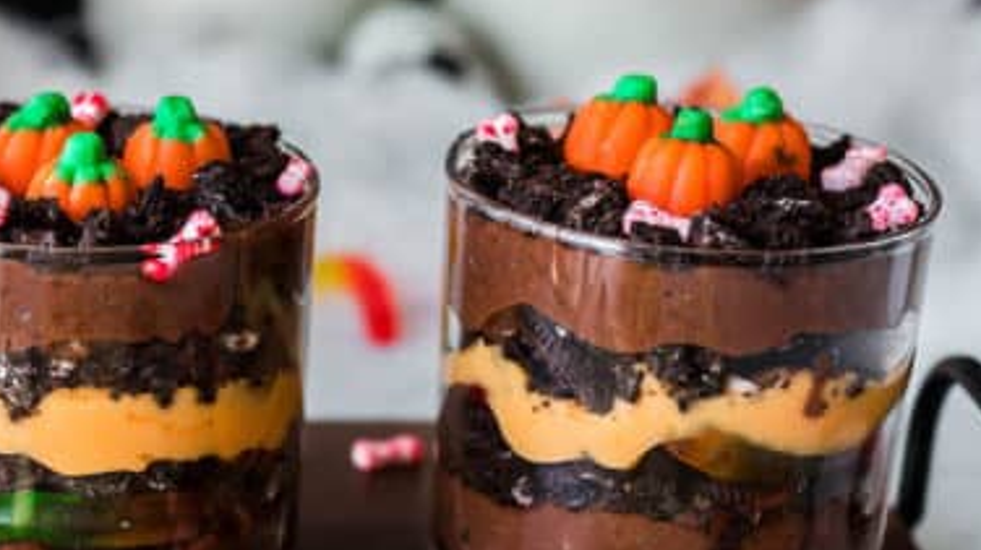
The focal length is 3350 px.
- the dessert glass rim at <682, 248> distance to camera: 53 cm
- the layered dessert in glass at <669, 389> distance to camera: 54 cm
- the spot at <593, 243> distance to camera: 53 cm
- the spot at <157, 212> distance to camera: 54 cm
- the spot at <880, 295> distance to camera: 54 cm
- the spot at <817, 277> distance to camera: 53 cm
